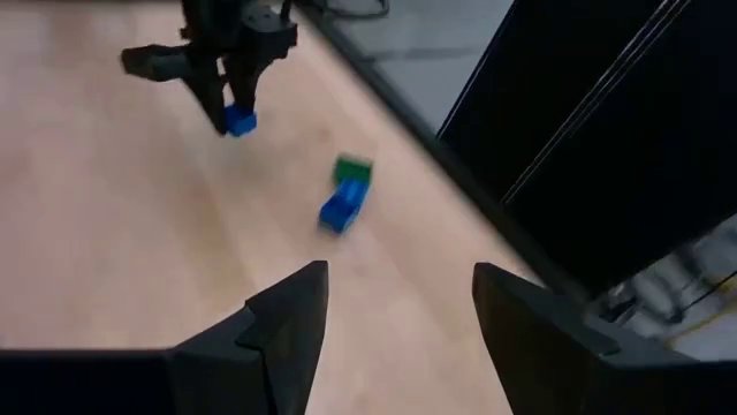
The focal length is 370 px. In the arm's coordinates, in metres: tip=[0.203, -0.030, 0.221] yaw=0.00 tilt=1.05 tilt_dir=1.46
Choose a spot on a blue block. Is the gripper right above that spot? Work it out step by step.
Blue block: at (238, 120)
Spot straight below the gripper: below the image
Offset right in the image ~ -0.124 m
Offset up in the image ~ 0.287 m
Image right, in the arm's axes = (cos(yaw), sin(yaw)) = (cos(0.00), sin(0.00)) = (1.000, 0.000)
Image up, in the arm's axes = (-sin(yaw), cos(yaw)) = (0.000, 1.000)
Move = offset right * image right + offset up * image up = -0.124 * (1.000, 0.000) + 0.287 * (0.000, 1.000) = (-0.124, 0.287) m
Target = tip + move = (0.203, -0.030) + (-0.124, 0.287) = (0.079, 0.257) m
Length of the move = sqrt((-0.124)**2 + 0.287**2) = 0.313 m
Lined up (within 0.02 m)? 0.313 >= 0.02, so no
